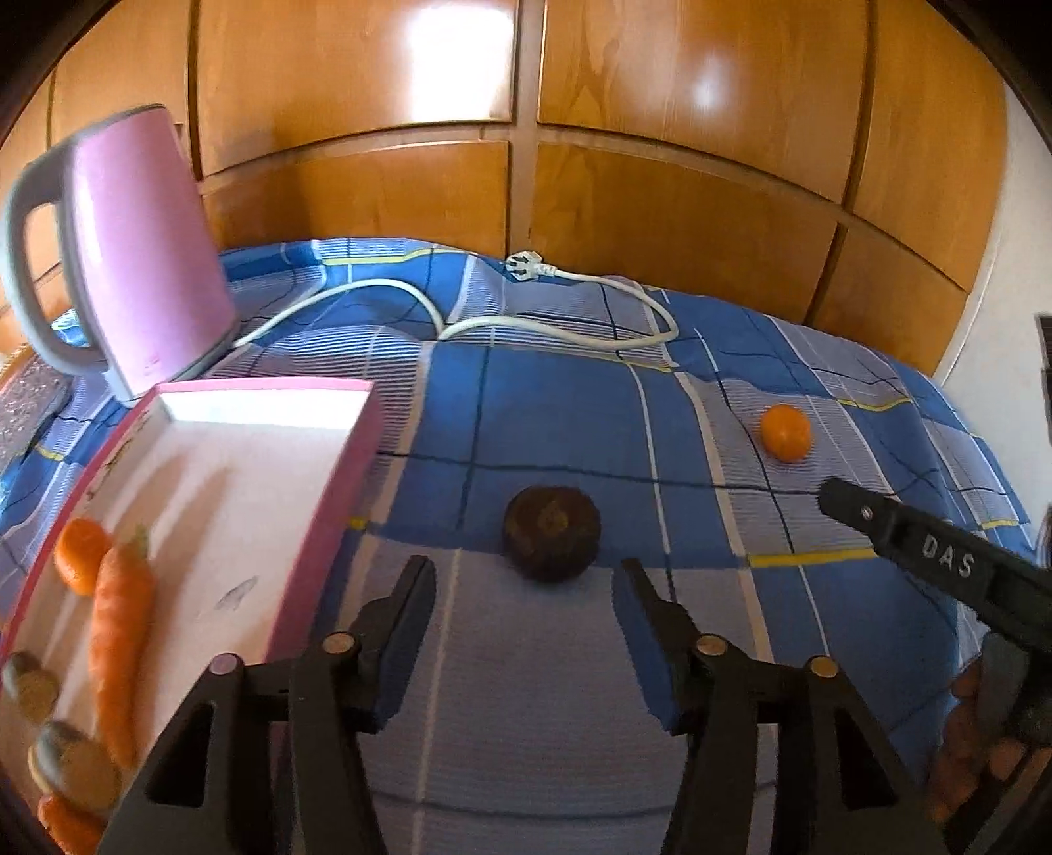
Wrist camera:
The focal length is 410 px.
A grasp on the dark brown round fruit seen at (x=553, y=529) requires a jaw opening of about 39 mm.
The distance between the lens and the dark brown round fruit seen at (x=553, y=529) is 154 mm.
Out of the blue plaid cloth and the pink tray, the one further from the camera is the pink tray.
